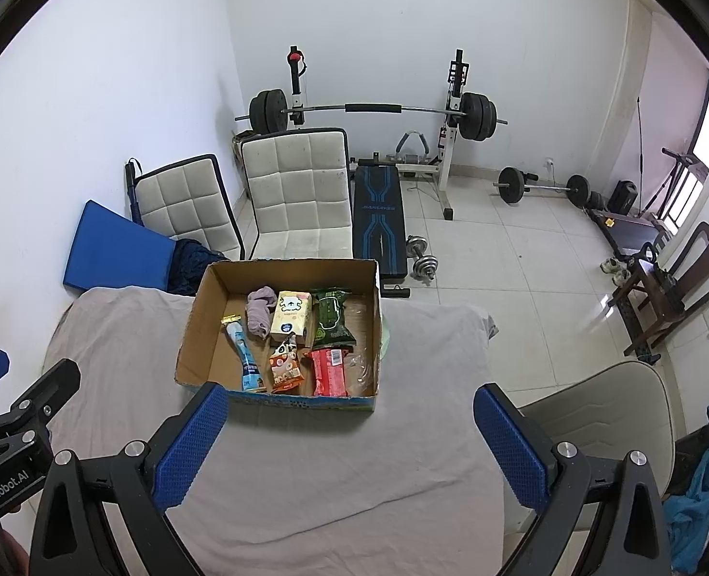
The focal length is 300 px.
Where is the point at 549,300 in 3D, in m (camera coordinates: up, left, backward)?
(-0.063, -1.130, -1.448)

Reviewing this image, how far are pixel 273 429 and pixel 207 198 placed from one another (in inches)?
34.50

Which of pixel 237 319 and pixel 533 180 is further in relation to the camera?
pixel 533 180

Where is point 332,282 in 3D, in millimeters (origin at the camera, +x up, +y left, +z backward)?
(10, 43, -575)

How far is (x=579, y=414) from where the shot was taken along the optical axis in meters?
0.503

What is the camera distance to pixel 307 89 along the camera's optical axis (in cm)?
163.4

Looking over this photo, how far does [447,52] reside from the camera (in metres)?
1.373

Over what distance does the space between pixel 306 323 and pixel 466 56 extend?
6.438 feet

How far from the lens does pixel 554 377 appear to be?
1171mm

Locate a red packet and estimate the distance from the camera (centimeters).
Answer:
[328, 372], 48.6 centimeters

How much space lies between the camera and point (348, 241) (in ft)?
3.764

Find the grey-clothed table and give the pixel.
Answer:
(332, 474)

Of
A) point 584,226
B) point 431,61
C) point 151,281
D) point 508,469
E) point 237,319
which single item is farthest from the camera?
point 584,226

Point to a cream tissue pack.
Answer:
[291,314]

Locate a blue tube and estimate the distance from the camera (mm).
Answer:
(245, 355), 504 mm

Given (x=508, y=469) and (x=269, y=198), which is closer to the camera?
(x=508, y=469)

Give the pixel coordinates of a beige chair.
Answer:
[607,406]

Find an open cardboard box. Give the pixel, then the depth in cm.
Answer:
(197, 338), 48.4 cm

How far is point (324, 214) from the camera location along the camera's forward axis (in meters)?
1.148

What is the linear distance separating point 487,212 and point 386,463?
1.920 meters

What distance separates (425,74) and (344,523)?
2170mm

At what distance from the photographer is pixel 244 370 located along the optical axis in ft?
1.620

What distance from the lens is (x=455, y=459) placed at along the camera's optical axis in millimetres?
413
